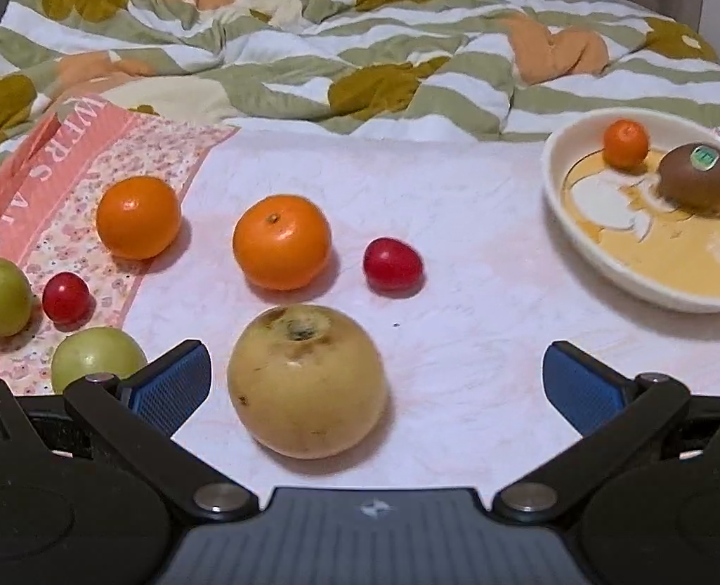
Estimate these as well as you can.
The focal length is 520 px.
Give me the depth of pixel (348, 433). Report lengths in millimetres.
Roughly 222 millimetres.
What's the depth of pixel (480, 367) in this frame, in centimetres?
Roughly 27.2 centimetres.
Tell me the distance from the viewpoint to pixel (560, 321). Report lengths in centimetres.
Roughly 28.6 centimetres.
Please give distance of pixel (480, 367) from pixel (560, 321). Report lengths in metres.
Roughly 0.057 metres.
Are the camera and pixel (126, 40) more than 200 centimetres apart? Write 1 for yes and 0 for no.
0
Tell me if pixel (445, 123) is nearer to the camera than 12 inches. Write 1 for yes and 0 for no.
0
